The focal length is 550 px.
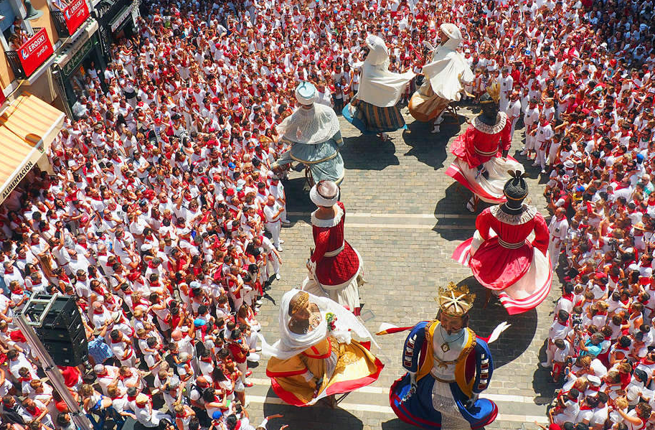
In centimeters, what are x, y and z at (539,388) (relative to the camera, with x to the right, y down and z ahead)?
(331, 270, 853)

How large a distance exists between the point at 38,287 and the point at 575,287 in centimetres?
854

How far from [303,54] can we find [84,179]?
8.15m

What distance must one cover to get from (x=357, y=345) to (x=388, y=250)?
3731mm

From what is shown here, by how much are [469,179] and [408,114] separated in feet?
18.7

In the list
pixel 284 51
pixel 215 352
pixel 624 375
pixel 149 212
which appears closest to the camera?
pixel 624 375

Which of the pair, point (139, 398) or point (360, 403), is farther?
point (360, 403)

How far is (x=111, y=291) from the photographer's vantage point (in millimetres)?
9508

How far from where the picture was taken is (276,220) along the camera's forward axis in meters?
11.3

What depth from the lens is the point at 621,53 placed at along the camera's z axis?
52.9ft

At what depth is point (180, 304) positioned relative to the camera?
8665mm

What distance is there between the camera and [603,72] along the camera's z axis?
14439mm

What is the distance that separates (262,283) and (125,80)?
7498 millimetres

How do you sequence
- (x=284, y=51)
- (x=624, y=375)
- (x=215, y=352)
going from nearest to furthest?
(x=624, y=375) < (x=215, y=352) < (x=284, y=51)

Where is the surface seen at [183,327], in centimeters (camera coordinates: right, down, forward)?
(-222, 174, 851)

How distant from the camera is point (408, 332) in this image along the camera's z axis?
9743mm

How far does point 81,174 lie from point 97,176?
440 mm

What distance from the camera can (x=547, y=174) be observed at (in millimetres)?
13297

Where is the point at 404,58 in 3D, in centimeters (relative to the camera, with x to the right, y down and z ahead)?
(233, -475, 1673)

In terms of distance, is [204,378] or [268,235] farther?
[268,235]

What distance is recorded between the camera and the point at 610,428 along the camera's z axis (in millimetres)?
6631

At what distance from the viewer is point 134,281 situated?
9.17 metres
